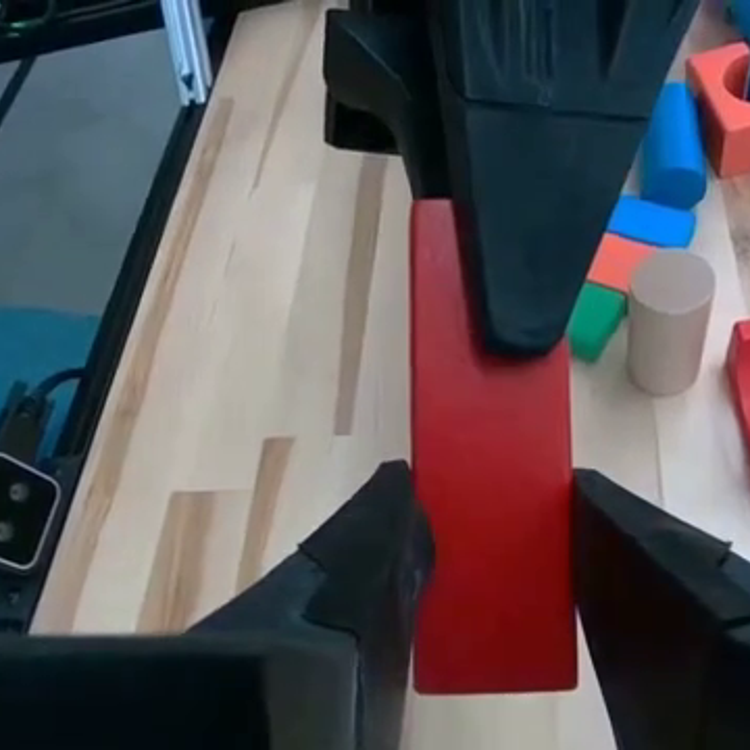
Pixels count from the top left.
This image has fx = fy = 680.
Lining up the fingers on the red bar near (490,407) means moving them 1 mm left and 16 mm up.
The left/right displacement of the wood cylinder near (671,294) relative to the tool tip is 75 mm right.
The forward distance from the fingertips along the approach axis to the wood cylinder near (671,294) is 139 mm.
